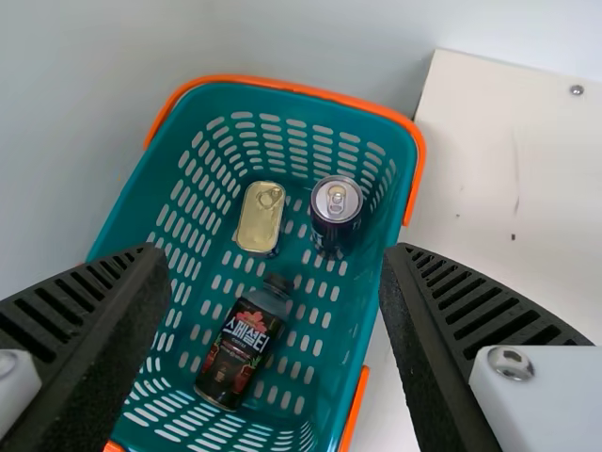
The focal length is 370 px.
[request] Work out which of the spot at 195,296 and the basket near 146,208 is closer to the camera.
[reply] The basket near 146,208
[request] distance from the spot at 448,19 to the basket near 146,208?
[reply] 15.8 inches
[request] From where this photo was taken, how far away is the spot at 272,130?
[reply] 18.4 inches
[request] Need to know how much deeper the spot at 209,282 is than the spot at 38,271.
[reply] 4.0 inches
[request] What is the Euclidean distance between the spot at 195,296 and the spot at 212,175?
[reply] 6.6 inches
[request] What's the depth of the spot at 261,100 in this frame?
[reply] 16.7 inches
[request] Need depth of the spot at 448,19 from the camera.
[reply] 16.7 inches
